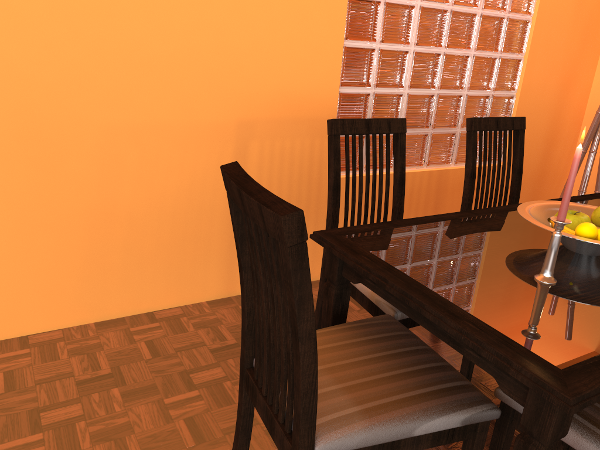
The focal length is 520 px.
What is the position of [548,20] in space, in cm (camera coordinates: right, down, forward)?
(120, -99, 251)

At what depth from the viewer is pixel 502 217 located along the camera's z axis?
148 cm

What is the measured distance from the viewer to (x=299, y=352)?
77 cm

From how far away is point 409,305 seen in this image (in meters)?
0.98

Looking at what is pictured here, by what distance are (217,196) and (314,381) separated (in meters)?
1.24

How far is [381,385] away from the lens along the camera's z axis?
97 centimetres

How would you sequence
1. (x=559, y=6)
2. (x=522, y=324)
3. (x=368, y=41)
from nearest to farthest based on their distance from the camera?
(x=522, y=324) → (x=368, y=41) → (x=559, y=6)

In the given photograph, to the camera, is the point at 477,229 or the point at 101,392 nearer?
the point at 477,229

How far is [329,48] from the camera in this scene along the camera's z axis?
1968mm

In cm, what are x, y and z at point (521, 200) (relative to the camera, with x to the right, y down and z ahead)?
(123, -14, 288)

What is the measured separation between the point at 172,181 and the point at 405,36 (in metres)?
1.13

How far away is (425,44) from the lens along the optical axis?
2.21 meters

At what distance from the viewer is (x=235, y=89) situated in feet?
6.03

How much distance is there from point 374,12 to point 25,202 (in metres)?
1.44

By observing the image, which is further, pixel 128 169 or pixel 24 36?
pixel 128 169

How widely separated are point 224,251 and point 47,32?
3.13 feet

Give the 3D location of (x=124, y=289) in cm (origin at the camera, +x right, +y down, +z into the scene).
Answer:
(-63, 23, 188)

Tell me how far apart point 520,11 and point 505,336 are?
2072 mm

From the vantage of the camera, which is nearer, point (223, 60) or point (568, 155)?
point (223, 60)

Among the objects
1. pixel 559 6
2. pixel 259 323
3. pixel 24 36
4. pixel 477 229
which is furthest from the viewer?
pixel 559 6

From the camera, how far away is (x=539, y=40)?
2530 millimetres

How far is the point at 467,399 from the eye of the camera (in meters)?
0.96

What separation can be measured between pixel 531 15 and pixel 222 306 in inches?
77.3
